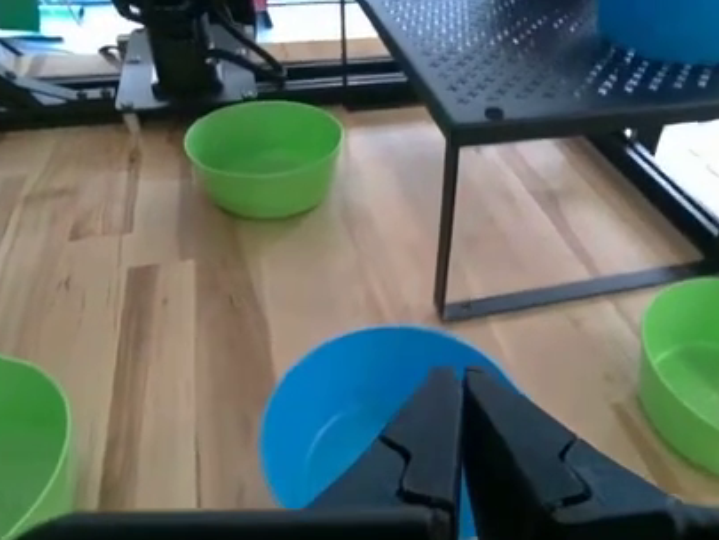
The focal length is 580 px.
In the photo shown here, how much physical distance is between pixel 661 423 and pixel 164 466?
0.843 ft

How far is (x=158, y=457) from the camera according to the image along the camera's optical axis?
0.298m

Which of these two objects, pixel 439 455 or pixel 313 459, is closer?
pixel 439 455

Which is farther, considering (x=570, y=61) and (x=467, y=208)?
(x=467, y=208)

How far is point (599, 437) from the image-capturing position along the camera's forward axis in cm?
29.7

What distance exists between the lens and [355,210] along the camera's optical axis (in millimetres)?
463

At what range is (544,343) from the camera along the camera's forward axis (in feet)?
1.149

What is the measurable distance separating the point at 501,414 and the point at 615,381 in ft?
0.930

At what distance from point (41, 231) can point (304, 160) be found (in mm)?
208

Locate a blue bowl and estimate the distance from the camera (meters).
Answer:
(363, 420), 0.305 meters

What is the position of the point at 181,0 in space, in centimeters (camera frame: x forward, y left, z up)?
(52.9, 15.5, 23.7)

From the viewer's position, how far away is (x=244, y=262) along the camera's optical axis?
1.364 ft

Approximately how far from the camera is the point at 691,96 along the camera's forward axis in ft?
0.993

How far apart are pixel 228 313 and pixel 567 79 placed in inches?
9.76

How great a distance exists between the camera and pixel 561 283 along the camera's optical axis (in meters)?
0.392

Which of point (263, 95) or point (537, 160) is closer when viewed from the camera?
point (537, 160)

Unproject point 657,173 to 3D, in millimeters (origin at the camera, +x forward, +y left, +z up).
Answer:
(471, -254, 82)

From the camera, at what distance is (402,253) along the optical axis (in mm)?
420
